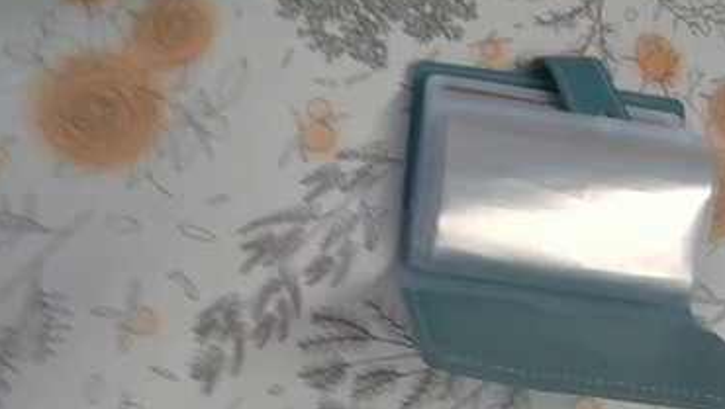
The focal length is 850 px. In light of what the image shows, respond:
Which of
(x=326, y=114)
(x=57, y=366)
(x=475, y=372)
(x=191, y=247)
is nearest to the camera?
(x=475, y=372)

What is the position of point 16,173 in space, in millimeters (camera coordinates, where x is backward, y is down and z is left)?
(-283, -11, 117)

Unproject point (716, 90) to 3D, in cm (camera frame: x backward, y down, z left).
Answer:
(-33.5, -4.4, -13.8)

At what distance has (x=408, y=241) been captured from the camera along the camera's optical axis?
11.21 inches

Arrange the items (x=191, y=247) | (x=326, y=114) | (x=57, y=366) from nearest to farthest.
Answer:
(x=57, y=366)
(x=191, y=247)
(x=326, y=114)

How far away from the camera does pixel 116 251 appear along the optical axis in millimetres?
278

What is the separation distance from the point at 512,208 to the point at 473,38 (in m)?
0.082

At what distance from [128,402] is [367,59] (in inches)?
5.85

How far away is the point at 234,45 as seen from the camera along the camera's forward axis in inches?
12.28

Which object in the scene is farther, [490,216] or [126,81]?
[126,81]

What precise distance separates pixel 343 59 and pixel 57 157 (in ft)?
0.354

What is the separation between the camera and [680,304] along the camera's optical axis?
0.951 feet

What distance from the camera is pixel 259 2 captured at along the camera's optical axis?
1.051 ft

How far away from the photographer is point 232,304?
0.909 feet

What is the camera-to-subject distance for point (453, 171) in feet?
0.917

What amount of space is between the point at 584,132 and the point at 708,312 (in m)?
0.079

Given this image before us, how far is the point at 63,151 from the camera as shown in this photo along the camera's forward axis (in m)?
0.288

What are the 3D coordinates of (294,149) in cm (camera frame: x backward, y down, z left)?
(-30.1, -1.9, 2.4)

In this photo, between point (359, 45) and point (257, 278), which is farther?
point (359, 45)

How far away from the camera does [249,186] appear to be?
293 millimetres

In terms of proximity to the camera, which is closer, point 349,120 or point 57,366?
point 57,366

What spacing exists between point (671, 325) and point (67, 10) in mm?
236

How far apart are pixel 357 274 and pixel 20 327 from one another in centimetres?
11.0
